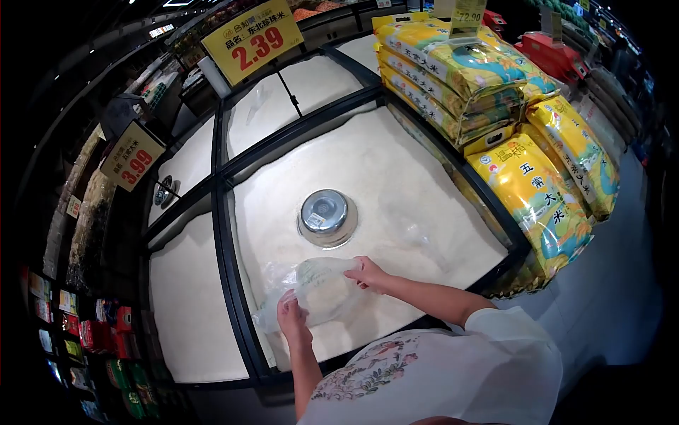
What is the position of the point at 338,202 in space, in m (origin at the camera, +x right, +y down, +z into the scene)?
(-0.025, -0.012, 0.662)

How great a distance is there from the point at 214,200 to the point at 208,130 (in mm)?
831

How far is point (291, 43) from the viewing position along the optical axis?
58.7cm

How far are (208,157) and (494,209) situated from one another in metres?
1.400

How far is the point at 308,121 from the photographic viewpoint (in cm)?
78.8

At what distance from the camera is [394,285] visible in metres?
0.439

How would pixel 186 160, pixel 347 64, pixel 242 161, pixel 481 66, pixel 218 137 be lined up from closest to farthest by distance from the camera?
1. pixel 481 66
2. pixel 242 161
3. pixel 218 137
4. pixel 347 64
5. pixel 186 160

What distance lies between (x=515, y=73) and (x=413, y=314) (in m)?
0.746

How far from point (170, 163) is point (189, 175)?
0.400 m

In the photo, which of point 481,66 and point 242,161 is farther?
point 242,161

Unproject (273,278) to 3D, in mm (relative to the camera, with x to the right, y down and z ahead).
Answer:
(-212, 206, 584)

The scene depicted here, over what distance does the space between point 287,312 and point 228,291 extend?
11.17 inches

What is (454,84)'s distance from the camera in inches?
17.01

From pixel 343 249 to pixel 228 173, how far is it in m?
0.555

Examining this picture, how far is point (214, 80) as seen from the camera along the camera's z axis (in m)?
1.080

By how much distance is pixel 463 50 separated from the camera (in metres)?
0.425

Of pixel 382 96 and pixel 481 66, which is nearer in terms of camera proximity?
pixel 481 66

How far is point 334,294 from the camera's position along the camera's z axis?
54.3 centimetres

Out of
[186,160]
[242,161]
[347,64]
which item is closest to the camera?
[242,161]

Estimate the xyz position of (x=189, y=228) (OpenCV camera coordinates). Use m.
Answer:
(-0.792, 0.110, 0.893)

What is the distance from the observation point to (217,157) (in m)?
0.844

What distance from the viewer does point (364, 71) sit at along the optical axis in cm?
90.4
